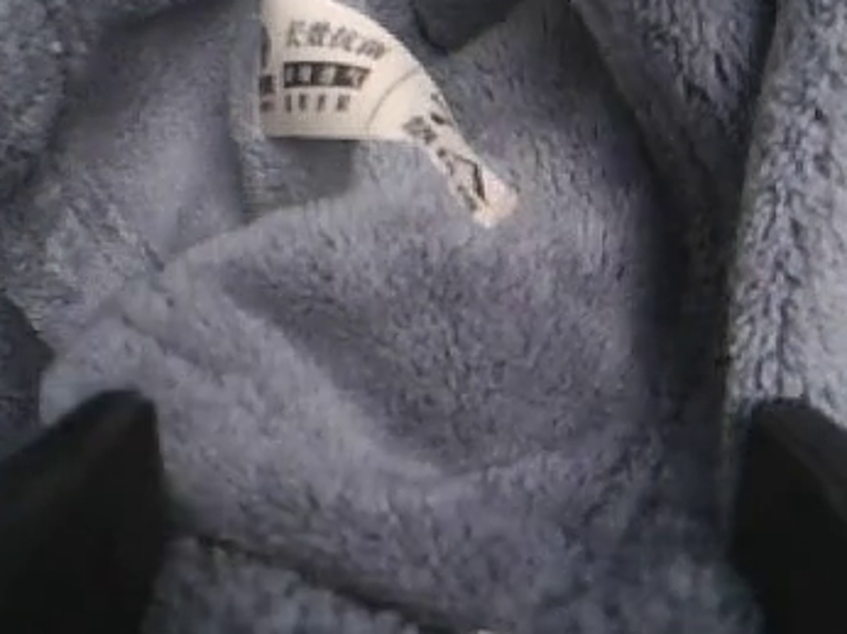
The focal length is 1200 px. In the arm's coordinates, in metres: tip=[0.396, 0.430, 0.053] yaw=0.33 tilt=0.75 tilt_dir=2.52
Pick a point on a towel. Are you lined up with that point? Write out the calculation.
Towel: at (456, 74)
Spot straight below the gripper: (451, 546)
Gap right in the picture ≈ -0.014 m
Gap up in the picture ≈ 0.060 m
Picture right, in the arm's axes = (cos(yaw), sin(yaw)) = (cos(0.33), sin(0.33)) = (0.946, 0.324)
Picture up, in the arm's axes = (-sin(yaw), cos(yaw)) = (-0.324, 0.946)
Move = gap right × picture right + gap up × picture up = -0.014 × (0.946, 0.324) + 0.060 × (-0.324, 0.946) = (-0.033, 0.052) m
Target = tip + move = (0.396, 0.430) + (-0.033, 0.052) = (0.363, 0.482) m
Length of the move = √((-0.033)² + 0.052²) = 0.062 m
Lined up (within 0.02 m)? 0.062 ≥ 0.02, so no
